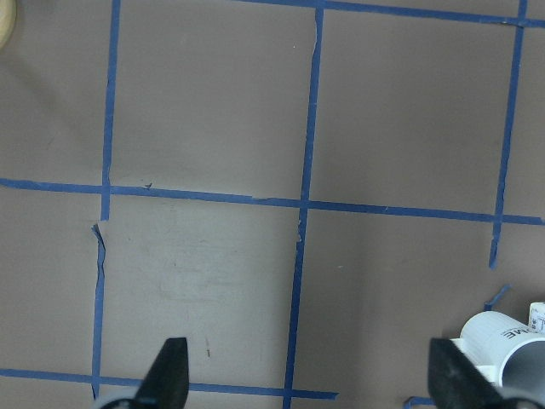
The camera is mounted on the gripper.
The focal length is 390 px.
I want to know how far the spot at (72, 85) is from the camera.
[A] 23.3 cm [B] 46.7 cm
[B] 46.7 cm
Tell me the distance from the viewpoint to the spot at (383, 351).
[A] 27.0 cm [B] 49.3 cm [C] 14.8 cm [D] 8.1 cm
[B] 49.3 cm
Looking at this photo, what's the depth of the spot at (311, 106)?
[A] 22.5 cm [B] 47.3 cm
[B] 47.3 cm
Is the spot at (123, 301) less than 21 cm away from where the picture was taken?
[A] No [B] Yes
[A] No
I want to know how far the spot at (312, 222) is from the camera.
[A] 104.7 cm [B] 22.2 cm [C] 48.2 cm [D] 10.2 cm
[C] 48.2 cm
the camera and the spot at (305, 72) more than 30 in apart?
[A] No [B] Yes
[A] No
